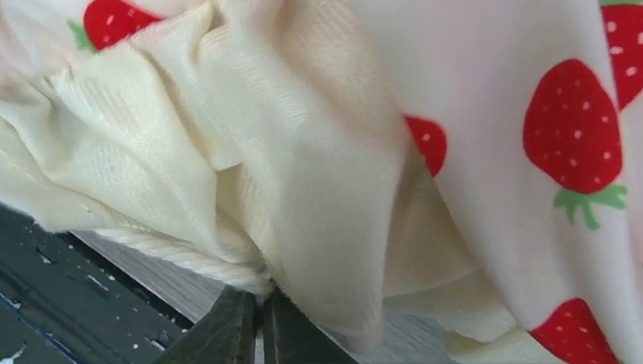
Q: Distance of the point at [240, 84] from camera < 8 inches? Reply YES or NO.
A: YES
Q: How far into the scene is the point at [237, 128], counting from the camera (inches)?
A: Roughly 3.5 inches
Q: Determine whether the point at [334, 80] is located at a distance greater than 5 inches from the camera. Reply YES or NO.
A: NO
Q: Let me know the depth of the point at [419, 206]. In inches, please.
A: Roughly 3.7 inches
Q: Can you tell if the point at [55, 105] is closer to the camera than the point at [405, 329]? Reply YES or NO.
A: YES
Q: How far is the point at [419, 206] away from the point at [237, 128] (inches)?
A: Roughly 1.4 inches
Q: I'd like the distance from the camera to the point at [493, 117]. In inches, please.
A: Roughly 3.2 inches
